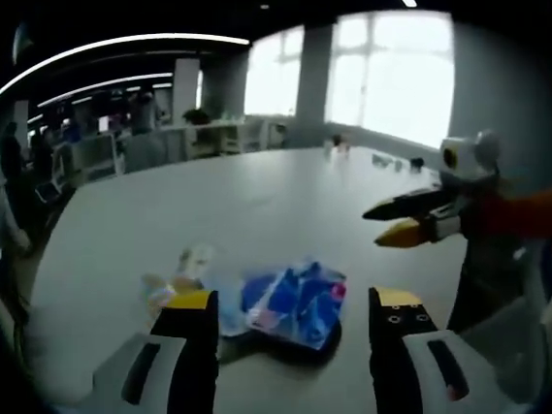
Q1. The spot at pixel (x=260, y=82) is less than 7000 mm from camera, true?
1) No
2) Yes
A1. 2

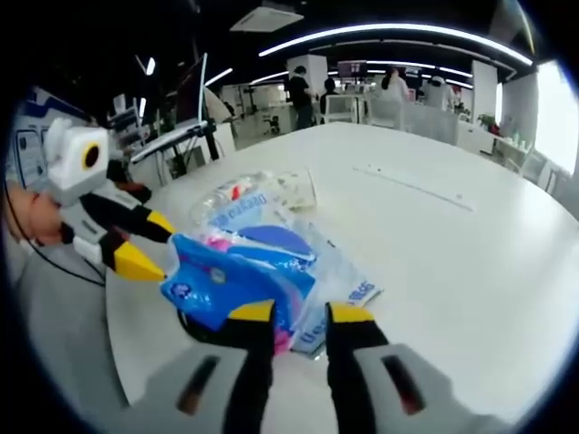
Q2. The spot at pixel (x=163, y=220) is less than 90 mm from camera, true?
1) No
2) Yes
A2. 1

